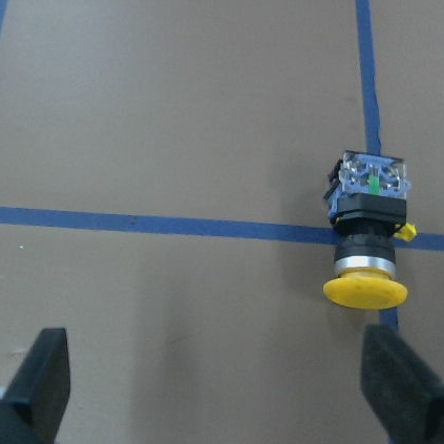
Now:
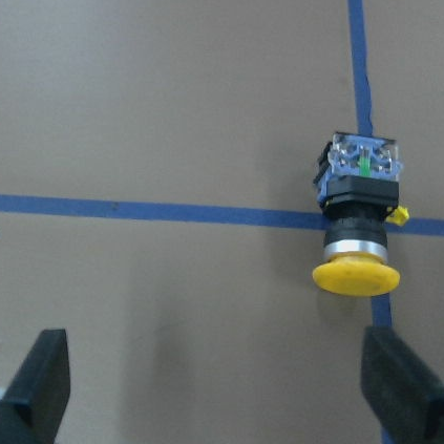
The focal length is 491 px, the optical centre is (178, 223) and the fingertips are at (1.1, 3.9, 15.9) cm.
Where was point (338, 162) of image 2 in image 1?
[348, 180]
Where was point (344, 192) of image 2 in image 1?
[354, 209]
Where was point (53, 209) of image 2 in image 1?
[74, 223]
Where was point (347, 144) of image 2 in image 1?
[357, 162]
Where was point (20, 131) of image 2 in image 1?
[42, 147]
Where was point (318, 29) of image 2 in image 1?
[328, 49]
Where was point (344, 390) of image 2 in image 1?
[352, 398]
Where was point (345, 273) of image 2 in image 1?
[355, 288]
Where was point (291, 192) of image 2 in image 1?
[302, 208]
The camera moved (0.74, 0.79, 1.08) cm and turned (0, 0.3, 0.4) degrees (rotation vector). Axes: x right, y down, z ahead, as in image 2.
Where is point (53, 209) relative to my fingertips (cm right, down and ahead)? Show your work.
Match in image 1: (74, 223)
Lens distortion: small
With the camera's turn undone = (74, 223) rotated by (0, -0.3, -0.4) degrees = (71, 224)
Parallax in x = 71 − 53 = 18 px
Pixels from centre = 71 − 178 = -107 px
Depth = (focal length × move right − pixels from centre × move ahead) ÷ parallax = (491 × 0.74 − (-107) × 1.08) ÷ 18 = (363.34 − (-115.56)) ÷ 18 = 478.9 ÷ 18 = 26.6 cm
Right of the camera = (x − centre x) × depth ÷ focal length = (53 − 178) × 26.6 ÷ 491 = -6.8 cm
Down from the camera = (y − centre y) × depth ÷ focal length = (209 − 223) × 26.6 ÷ 491 = -0.8 cm
Offset = (right, down, depth) − fingertips = (-6.8, -0.8, 26.6) − (1.1, 3.9, 15.9) = (-7.9, -4.7, 10.7) cm
Between the fingers? no
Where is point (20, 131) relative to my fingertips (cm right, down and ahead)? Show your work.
Match in image 1: (42, 147)
Lens distortion: small
With the camera's turn undone = (42, 147) rotated by (0, -0.3, -0.4) degrees = (39, 148)
Parallax in x = 39 − 20 = 19 px
Pixels from centre = 39 − 178 = -139 px
Depth = (focal length × move right − pixels from centre × move ahead) ÷ parallax = (491 × 0.74 − (-139) × 1.08) ÷ 19 = (363.34 − (-150.12)) ÷ 19 = 513.46 ÷ 19 = 27.0 cm
Right of the camera = (x − centre x) × depth ÷ focal length = (20 − 178) × 27.0 ÷ 491 = -8.7 cm
Down from the camera = (y − centre y) × depth ÷ focal length = (131 − 223) × 27.0 ÷ 491 = -5.1 cm
Offset = (right, down, depth) − fingertips = (-8.7, -5.1, 27.0) − (1.1, 3.9, 15.9) = (-9.8, -9.0, 11.1) cm
Between the fingers? no
